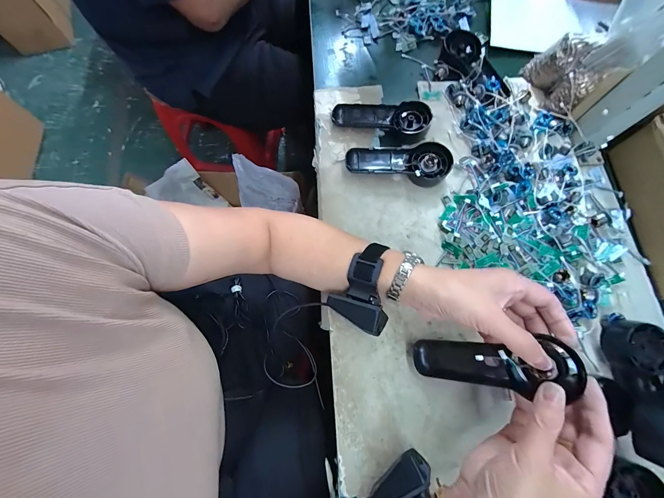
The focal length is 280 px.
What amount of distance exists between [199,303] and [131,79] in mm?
1597

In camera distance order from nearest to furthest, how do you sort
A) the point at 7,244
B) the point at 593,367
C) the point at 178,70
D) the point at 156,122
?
the point at 7,244, the point at 593,367, the point at 178,70, the point at 156,122

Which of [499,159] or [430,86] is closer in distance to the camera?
[499,159]

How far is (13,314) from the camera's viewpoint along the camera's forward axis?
14.5cm

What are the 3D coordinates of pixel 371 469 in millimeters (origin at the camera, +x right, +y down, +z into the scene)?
(45, 251, 320)

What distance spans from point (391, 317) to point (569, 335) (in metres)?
0.180

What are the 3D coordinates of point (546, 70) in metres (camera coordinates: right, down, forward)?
(0.348, -0.291, 0.456)

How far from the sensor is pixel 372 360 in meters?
0.355

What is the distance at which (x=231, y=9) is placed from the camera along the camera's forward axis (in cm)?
53.0

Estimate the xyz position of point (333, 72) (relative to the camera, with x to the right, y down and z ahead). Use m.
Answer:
(0.003, -0.312, 0.498)

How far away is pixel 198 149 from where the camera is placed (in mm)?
1311

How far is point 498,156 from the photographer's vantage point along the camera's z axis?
0.411m

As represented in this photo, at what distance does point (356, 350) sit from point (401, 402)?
80 mm

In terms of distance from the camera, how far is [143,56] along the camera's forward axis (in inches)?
24.27

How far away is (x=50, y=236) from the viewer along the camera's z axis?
162mm

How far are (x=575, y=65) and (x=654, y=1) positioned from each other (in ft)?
0.284

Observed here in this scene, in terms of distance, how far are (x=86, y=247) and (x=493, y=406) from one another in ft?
1.415

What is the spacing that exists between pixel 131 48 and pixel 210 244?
59.0 centimetres

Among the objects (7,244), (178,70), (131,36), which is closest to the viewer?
(7,244)

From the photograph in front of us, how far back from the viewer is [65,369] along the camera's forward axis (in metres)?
0.161

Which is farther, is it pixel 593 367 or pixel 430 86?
pixel 430 86

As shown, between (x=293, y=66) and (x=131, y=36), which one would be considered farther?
(x=293, y=66)

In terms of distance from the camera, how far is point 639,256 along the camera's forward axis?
1.300 ft
